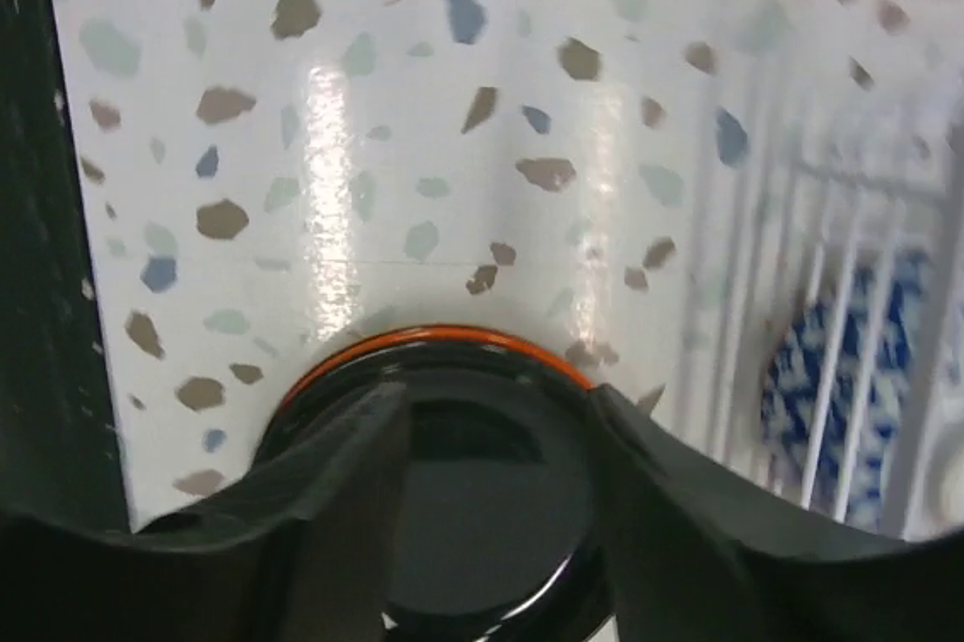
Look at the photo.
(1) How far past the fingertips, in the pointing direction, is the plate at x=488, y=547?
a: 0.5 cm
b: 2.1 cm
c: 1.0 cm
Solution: b
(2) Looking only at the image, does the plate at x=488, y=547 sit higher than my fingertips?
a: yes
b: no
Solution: b
